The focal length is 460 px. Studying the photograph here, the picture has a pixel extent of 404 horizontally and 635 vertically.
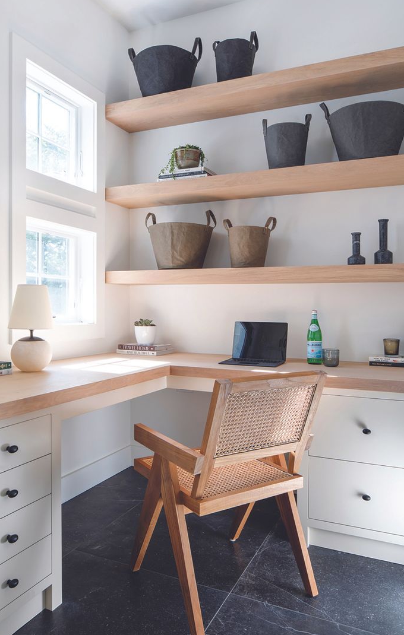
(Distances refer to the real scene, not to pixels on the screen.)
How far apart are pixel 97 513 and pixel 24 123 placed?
6.24 feet

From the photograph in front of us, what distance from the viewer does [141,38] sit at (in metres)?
2.92

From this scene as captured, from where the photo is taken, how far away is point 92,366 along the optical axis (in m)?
2.14

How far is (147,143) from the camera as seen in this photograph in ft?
9.61

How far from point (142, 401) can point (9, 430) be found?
64.3 inches

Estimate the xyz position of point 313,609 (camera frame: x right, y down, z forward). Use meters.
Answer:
(0.38, 1.00, 1.56)

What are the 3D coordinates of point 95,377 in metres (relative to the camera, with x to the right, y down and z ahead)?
(-0.42, 0.24, 1.81)

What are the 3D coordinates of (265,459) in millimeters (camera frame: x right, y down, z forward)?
(259, 576, 1860)

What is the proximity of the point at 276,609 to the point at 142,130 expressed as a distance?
2668 mm

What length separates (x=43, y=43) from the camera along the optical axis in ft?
7.34

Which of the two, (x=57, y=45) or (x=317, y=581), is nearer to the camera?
(x=317, y=581)

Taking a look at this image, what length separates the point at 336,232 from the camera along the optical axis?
245cm

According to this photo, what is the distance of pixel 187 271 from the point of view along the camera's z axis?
2.50 meters

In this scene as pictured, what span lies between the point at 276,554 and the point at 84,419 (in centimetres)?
123

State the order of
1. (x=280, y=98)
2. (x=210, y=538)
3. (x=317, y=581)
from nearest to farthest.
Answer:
1. (x=317, y=581)
2. (x=210, y=538)
3. (x=280, y=98)

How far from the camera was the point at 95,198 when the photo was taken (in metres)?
2.62

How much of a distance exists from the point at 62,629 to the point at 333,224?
84.3 inches

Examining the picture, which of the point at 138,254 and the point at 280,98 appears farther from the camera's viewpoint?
the point at 138,254

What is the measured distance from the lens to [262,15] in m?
2.61

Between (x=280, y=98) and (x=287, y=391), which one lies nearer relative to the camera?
(x=287, y=391)

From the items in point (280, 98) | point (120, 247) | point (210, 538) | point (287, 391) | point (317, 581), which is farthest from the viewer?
point (120, 247)

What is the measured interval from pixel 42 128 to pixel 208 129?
95 cm

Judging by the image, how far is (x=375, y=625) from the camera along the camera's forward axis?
149 cm
